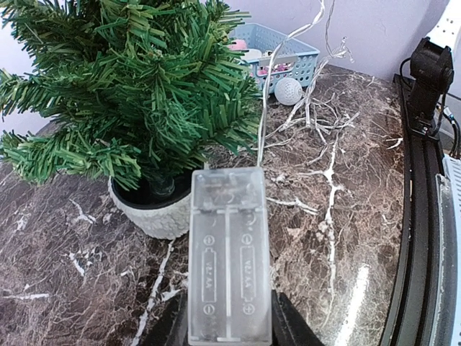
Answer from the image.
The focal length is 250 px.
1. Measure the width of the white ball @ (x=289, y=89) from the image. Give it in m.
0.048 m wide.
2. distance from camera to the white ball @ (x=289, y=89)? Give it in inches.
Looks like 15.6 in.
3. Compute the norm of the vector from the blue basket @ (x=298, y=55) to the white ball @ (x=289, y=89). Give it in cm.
Best guess: 7.8 cm.
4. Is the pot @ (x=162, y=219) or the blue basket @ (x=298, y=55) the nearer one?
The pot is closer to the camera.
